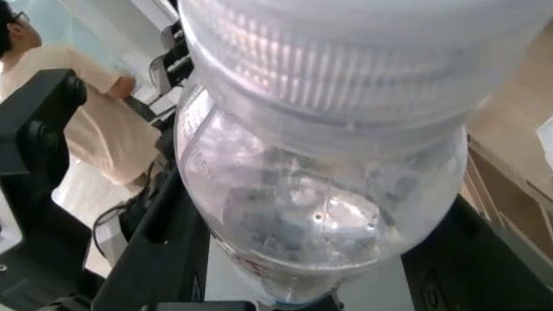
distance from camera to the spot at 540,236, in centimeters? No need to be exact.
Approximately 105 cm.
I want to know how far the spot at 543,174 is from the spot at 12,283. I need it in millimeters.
Approximately 745 mm.
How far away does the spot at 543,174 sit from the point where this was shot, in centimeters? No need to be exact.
Approximately 60 cm.
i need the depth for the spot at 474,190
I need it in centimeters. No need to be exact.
Approximately 108 cm.
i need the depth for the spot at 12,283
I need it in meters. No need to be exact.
Approximately 0.23 m.
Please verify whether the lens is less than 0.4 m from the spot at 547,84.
No.
